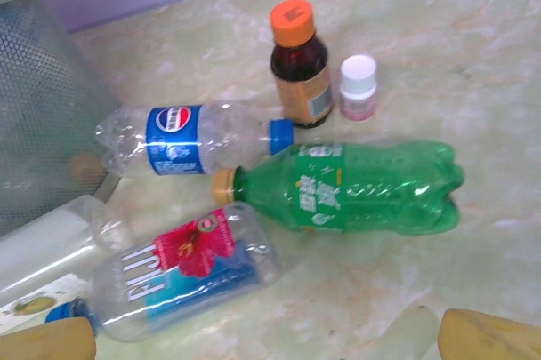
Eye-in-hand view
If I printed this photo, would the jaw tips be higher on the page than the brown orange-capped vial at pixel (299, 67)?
no
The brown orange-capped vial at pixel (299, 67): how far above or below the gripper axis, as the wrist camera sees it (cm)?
5.3 centimetres up
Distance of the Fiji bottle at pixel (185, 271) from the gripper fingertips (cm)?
13.1 centimetres
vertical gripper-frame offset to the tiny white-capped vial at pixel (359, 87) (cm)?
3.7 centimetres up
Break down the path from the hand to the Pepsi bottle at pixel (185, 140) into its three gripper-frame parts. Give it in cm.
5.7 centimetres to the left, 0.1 centimetres up and 18.5 centimetres forward
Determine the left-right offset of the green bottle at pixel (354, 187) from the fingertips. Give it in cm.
5.5 centimetres to the right
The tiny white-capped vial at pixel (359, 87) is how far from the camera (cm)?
26.0 centimetres
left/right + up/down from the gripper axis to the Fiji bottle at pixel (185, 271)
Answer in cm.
4.7 centimetres to the left and 6.0 centimetres down
